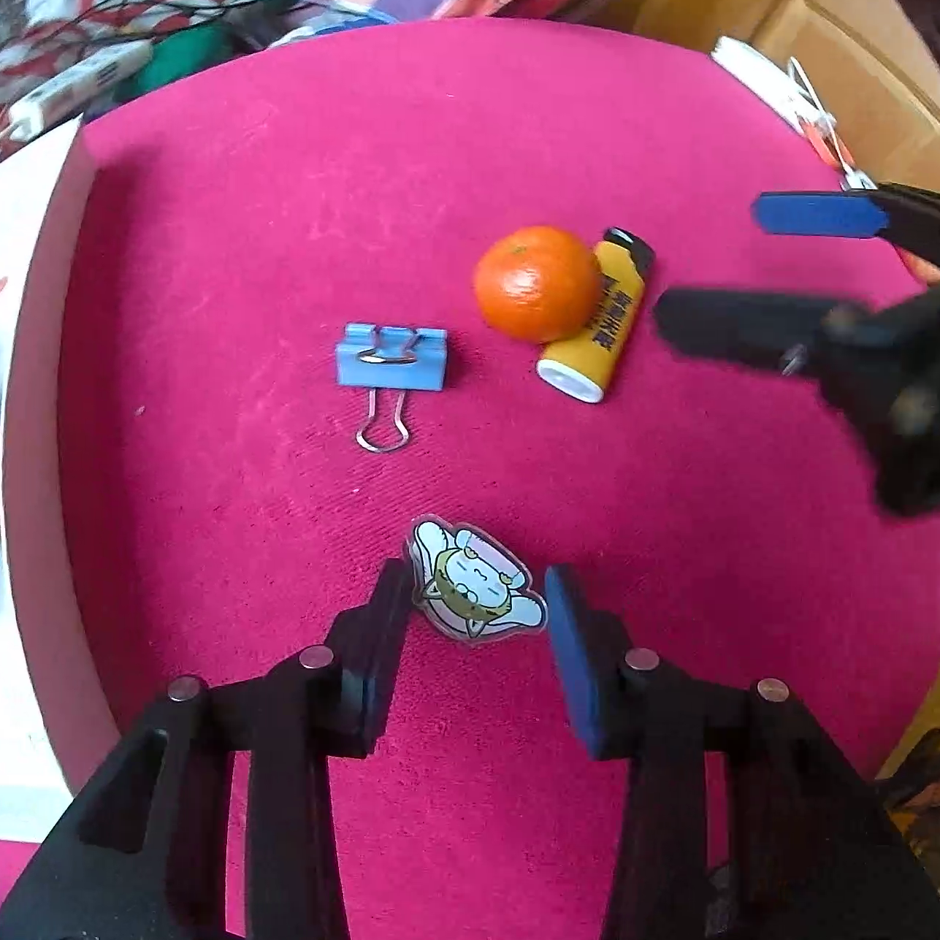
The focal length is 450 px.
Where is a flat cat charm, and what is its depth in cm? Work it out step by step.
Position in the image: (478, 588)
Endpoints: (467, 525), (486, 641)
Span in the image = sqrt((486 - 467)^2 + (641 - 525)^2) = 118 px
Physical span ≈ 3.0 cm
Depth = focal length * physical span / span in the image = 450 * 3.0 / 118 = 11.4 cm
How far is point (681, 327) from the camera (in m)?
0.090
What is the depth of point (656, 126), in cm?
20.3
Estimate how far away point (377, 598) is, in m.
0.095
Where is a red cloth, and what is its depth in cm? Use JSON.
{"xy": [263, 210], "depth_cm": 14.2}
